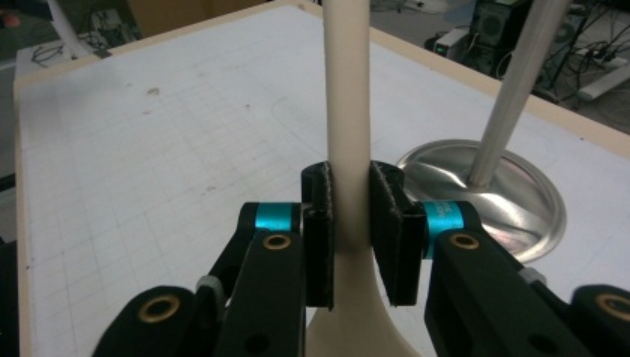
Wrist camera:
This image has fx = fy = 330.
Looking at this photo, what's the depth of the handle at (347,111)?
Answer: Estimated at 3.8 inches.
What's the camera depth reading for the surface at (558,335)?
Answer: It's about 1.8 inches away.
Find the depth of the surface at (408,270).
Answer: I'd estimate 3.1 inches.
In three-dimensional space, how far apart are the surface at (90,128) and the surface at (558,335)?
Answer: They're about 19.6 inches apart.
